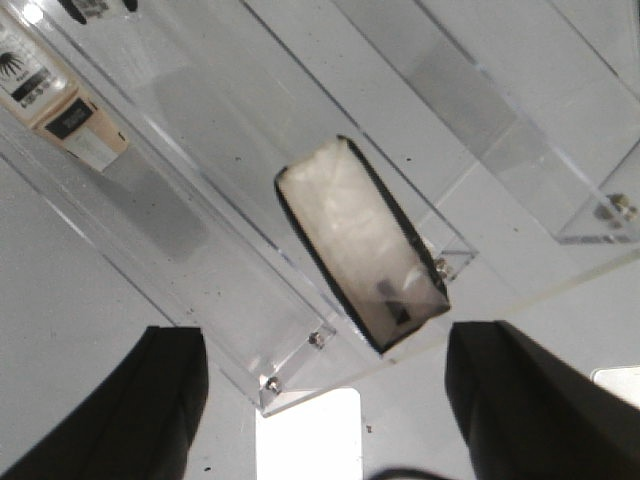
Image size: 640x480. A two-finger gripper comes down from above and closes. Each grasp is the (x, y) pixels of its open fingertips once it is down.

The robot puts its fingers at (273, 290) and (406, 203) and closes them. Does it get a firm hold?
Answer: Yes

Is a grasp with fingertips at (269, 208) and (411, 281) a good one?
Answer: No

